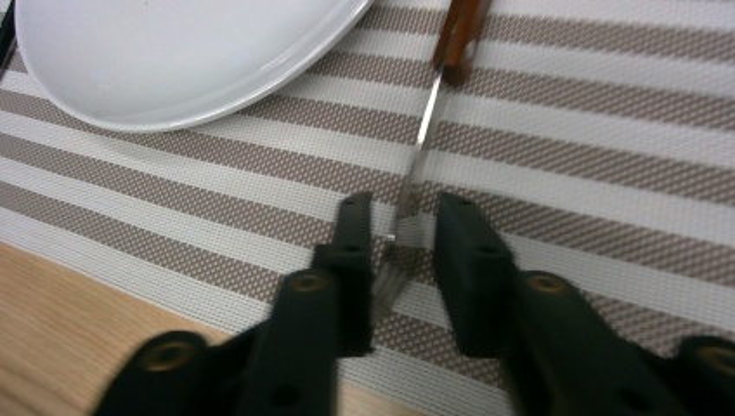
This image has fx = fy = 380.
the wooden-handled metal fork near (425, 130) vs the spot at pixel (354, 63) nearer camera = the wooden-handled metal fork near (425, 130)
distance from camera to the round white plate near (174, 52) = 17.0 centimetres
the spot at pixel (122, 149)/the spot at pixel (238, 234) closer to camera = the spot at pixel (238, 234)
